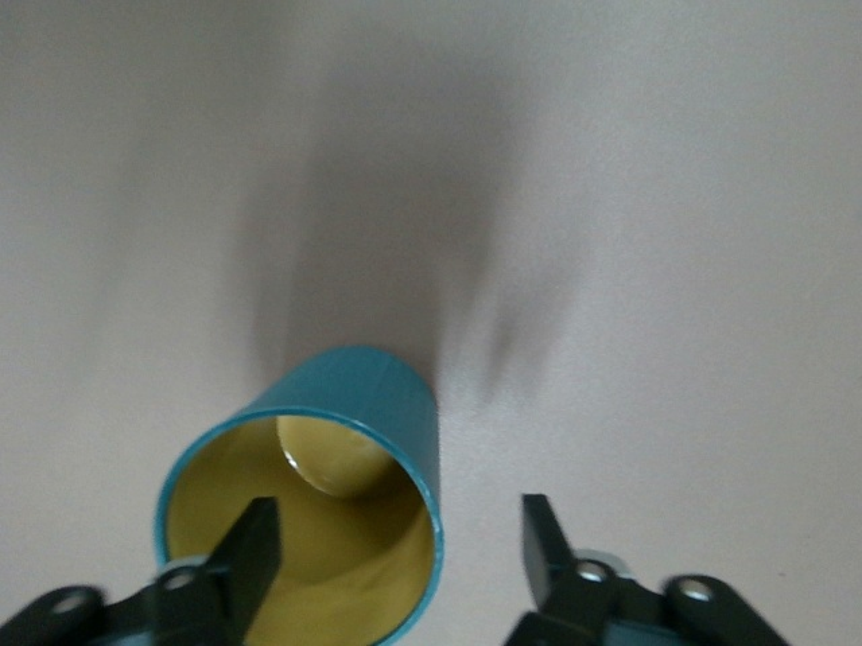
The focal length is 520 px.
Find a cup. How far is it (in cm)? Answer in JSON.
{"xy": [337, 443], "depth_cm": 22.0}
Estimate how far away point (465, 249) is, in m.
0.22
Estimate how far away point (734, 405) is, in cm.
22.5
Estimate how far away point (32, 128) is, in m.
0.21
